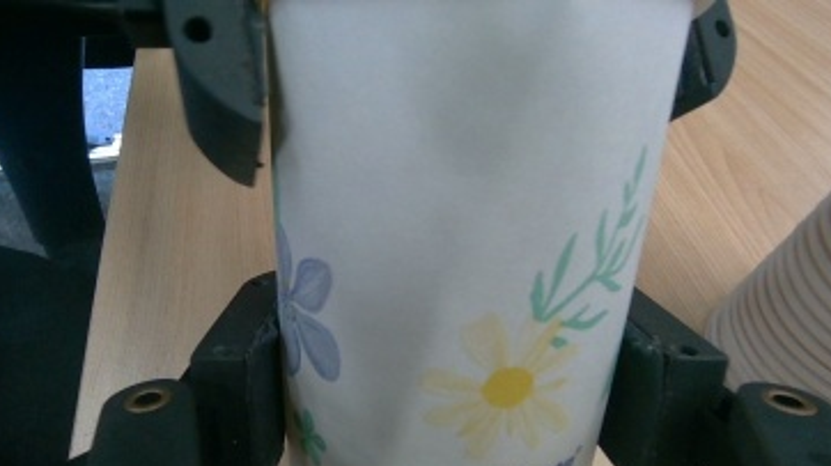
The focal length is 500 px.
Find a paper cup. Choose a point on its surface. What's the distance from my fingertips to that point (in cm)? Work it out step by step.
Where the fingertips would meet: at (426, 313), depth: about 11.2 cm
Paper cup: at (471, 115), depth: about 5.1 cm
Forward = object depth - fingertip depth = 5.1 - 11.2 = -6.1 cm
Right of the fingertips: about 0.0 cm
Down from the fingertips: about -2.5 cm
Total distance = sqrt(forward^2 + right^2 + down^2) = sqrt((-6.1)^2 + 0.0^2 + (-2.5)^2) = 6.6 cm
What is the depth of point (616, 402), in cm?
8.0
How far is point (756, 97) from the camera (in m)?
0.314
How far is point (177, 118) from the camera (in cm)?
29.5
